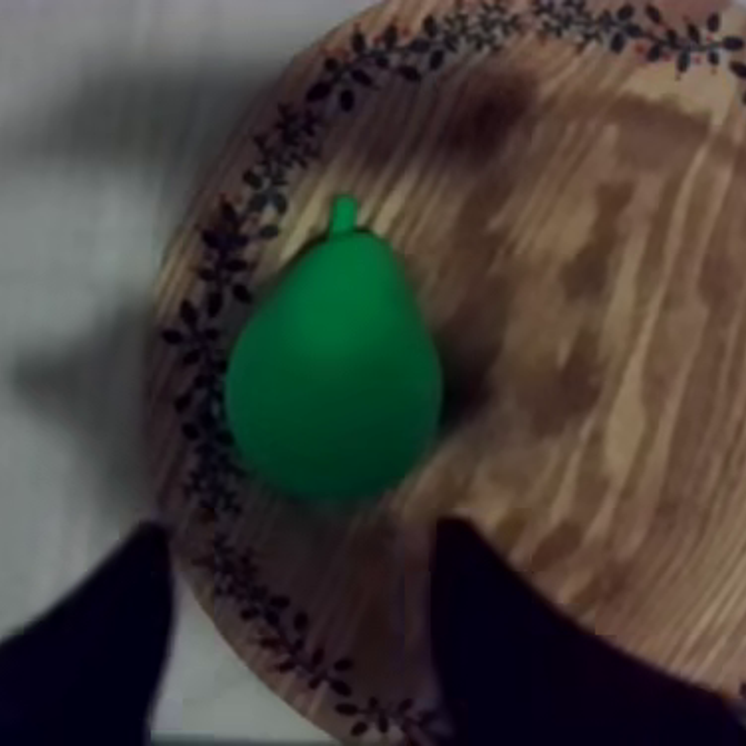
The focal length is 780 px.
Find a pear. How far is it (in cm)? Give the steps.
Position in the image: (338, 377)
Endpoints: (264, 481), (410, 285)
Apparent size = √((410 − 264)² + (481 − 285)²) = 244 px
True size ≈ 7.1 cm
Distance from the camera = focal length × true size / apparent size = 780 × 7.1 / 244 = 22.7 cm
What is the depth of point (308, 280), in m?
0.220
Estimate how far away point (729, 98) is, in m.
0.229
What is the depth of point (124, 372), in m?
0.268
